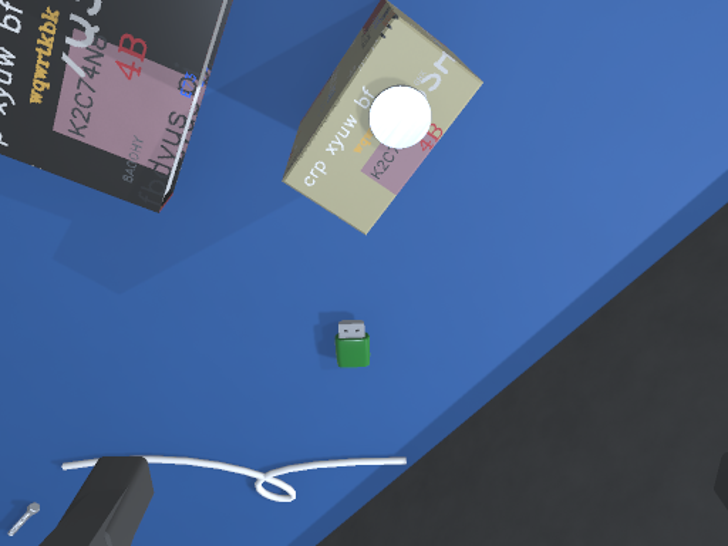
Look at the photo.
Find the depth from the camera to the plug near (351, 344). 0.333 m
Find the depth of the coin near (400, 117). 0.198 m
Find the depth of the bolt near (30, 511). 0.390 m
